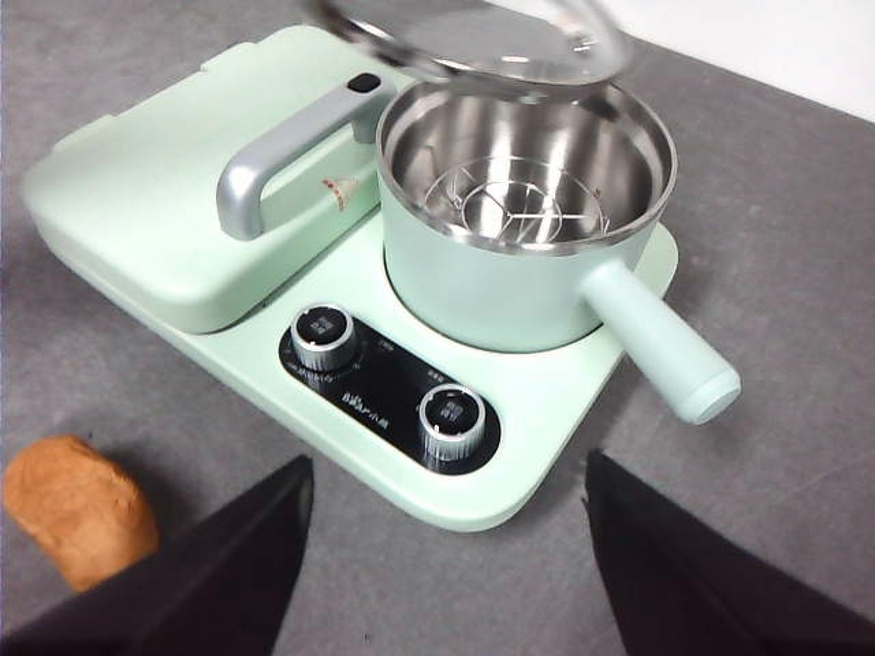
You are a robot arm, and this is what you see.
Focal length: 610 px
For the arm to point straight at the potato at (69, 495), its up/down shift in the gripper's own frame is 11.2 cm down.
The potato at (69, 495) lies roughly 26.0 cm from the fingertips.
